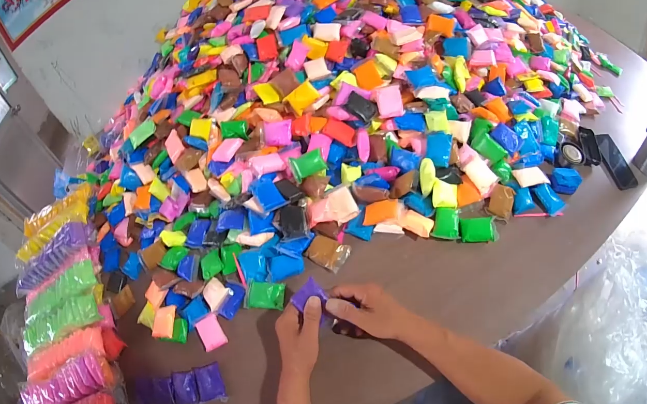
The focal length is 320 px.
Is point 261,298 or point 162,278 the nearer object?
point 261,298

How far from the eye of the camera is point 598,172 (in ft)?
1.657

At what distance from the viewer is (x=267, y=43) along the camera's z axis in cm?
64.2

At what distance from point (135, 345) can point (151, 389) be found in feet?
0.324

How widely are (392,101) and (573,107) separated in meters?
0.493

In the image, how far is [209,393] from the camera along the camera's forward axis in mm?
424

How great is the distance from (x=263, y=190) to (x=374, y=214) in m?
0.201

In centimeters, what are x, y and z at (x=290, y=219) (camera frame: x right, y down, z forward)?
(-5.7, 3.0, 54.9)

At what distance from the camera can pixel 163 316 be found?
50.1 cm

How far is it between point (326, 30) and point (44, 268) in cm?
85.3

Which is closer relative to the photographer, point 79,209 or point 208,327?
point 208,327

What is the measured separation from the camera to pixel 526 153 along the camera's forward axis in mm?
538

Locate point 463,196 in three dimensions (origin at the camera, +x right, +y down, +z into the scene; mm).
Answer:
(257, -10, 544)

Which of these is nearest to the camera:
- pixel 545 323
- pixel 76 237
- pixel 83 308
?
pixel 83 308

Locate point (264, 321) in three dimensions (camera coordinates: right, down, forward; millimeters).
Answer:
(-99, 200, 499)

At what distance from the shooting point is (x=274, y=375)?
44.5 centimetres

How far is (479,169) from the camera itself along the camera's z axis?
53.2cm

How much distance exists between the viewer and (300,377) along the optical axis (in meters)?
0.385

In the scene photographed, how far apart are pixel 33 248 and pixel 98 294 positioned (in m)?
0.263

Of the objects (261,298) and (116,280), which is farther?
(116,280)

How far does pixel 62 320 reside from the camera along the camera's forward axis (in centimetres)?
45.6

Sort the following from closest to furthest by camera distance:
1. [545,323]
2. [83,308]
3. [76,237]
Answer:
1. [83,308]
2. [76,237]
3. [545,323]

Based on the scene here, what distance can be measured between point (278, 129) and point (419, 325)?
43.7 centimetres
